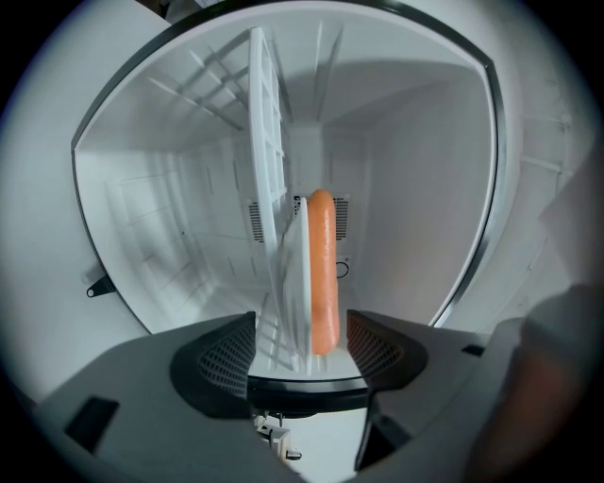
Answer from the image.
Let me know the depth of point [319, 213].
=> 0.111 metres or so.
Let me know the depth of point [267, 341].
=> 0.225 metres or so.
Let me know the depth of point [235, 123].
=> 0.163 metres or so.
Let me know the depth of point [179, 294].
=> 0.232 metres or so.
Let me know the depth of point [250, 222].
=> 0.292 metres or so.
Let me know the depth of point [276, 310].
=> 0.287 metres or so.
